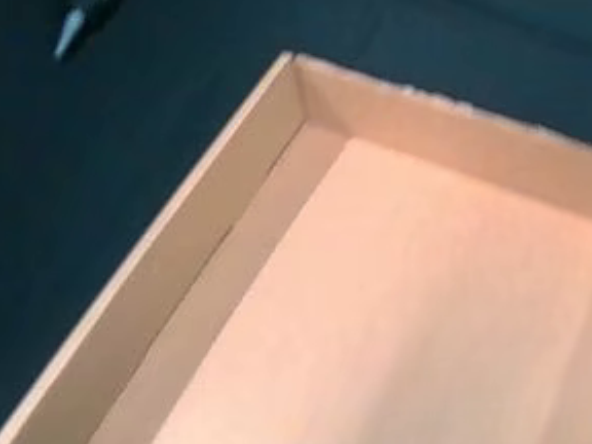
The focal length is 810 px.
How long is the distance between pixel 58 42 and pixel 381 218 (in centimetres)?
18.9

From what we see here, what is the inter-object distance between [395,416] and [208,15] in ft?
0.769

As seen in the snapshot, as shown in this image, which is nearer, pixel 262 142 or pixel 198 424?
pixel 198 424

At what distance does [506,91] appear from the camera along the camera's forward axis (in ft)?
1.208

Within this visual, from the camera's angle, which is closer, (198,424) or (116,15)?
(198,424)

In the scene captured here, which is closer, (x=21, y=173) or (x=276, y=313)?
(x=276, y=313)

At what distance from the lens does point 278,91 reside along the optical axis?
0.342m

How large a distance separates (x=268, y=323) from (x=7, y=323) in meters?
0.106

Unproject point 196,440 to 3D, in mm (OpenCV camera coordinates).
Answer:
(-35, 78, 295)

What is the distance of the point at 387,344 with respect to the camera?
30.5cm

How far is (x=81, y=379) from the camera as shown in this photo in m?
0.288

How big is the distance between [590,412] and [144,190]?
0.208 m

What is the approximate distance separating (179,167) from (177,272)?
0.219 ft

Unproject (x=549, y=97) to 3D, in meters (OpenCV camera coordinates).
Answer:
(0.117, -0.057, 0.363)

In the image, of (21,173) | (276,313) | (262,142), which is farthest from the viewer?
(21,173)

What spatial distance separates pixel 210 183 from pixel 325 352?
7.9cm

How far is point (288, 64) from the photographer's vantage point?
1.127 feet

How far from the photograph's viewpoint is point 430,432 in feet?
0.931

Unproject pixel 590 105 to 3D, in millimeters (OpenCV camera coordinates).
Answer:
(135, -53, 357)

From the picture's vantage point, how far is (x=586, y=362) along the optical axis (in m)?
0.289

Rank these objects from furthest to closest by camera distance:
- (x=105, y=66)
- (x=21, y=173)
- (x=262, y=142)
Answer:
1. (x=105, y=66)
2. (x=21, y=173)
3. (x=262, y=142)

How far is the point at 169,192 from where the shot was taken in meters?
0.364

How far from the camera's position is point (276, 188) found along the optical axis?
0.354 metres
